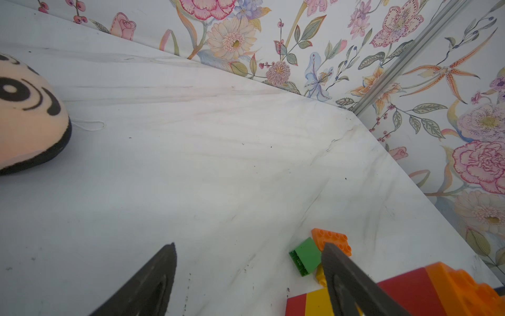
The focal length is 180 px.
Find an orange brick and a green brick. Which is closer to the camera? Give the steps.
Orange brick: pixel (323, 236), depth ~ 27.7 cm
Green brick: pixel (306, 255), depth ~ 23.8 cm
Compare the depths: 23.8 < 27.7
Answer: green brick
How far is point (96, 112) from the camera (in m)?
0.262
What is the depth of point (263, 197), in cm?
29.1
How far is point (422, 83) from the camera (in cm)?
65.5
